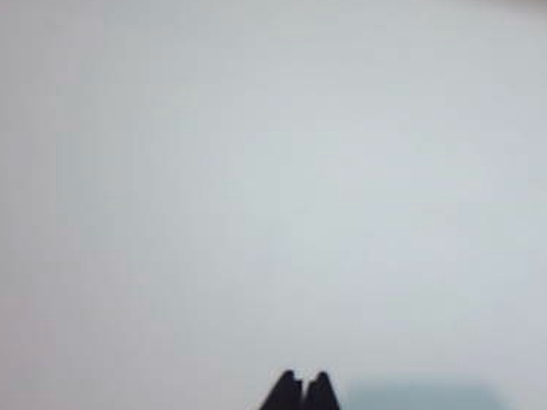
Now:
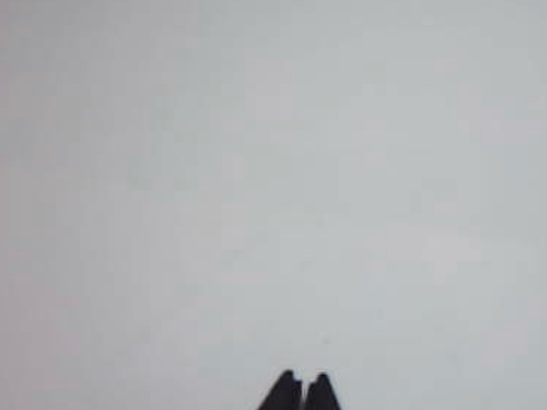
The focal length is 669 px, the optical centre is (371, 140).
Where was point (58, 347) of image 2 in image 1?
out of view
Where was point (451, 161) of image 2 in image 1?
out of view
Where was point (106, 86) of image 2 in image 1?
[115, 285]
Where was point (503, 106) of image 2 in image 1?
[533, 355]
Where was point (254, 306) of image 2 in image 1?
out of view
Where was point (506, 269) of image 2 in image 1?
out of view
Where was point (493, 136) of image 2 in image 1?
[520, 408]
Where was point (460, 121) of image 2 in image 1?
[489, 378]
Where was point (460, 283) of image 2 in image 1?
out of view
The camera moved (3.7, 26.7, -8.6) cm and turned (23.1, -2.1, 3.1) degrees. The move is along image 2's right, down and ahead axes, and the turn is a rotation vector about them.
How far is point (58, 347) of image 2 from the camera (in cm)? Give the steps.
Match in image 1: out of view, so can't triangulate
Depth by eye ≈ 25.6 cm
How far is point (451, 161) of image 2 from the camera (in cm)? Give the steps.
Match in image 1: out of view, so can't triangulate
Depth by eye ≈ 33.9 cm
